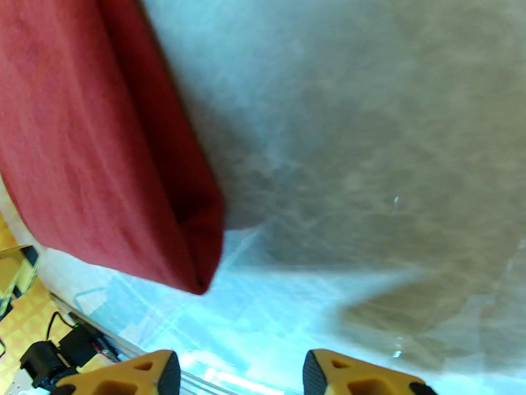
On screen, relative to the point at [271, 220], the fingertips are lower.
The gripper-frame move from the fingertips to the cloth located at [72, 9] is 2 inches left, 4 inches up and 1 inch forward.
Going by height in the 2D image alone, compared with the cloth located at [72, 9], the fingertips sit lower.
